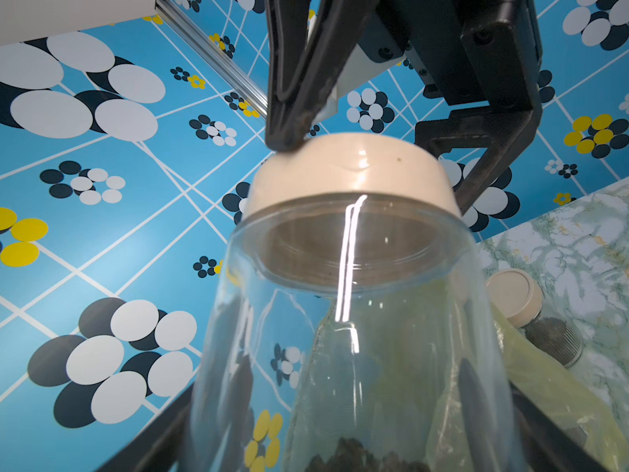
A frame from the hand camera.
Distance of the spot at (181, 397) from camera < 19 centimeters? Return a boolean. True
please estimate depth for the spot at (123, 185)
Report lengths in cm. Approx. 49.4 centimeters
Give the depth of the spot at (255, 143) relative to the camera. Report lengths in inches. Approx. 26.6 inches
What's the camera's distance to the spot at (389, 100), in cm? Approx. 57.3 centimeters
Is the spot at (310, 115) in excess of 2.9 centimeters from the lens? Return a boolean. True
